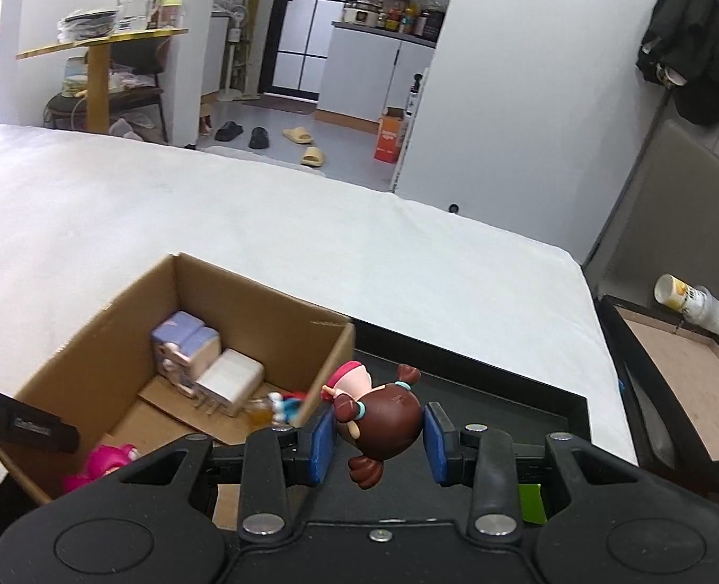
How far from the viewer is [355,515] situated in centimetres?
24.9

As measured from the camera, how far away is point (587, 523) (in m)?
0.048

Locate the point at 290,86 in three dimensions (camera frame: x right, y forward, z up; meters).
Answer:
(-0.596, 2.969, 1.724)

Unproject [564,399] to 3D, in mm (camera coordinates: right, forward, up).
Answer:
(199, 337, -103)

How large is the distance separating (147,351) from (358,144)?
2263mm

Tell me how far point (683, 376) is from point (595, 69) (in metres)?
1.209

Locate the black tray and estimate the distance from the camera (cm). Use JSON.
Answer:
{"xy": [527, 407], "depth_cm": 35.2}

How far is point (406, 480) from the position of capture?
27.7 centimetres

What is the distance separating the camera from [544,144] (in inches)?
53.54

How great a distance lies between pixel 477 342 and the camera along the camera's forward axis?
42.4 cm

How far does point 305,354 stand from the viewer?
0.283 m

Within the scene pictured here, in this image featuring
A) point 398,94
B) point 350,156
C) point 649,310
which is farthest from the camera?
point 398,94

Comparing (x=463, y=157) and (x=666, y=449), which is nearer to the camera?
(x=666, y=449)

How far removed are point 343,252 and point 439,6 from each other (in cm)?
276.3

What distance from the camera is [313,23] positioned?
2.606 m

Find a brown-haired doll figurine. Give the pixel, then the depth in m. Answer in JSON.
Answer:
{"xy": [381, 426], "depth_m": 0.123}

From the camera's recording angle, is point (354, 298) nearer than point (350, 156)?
Yes

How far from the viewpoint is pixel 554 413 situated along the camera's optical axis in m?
0.348

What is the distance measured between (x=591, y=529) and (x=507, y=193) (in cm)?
165.0
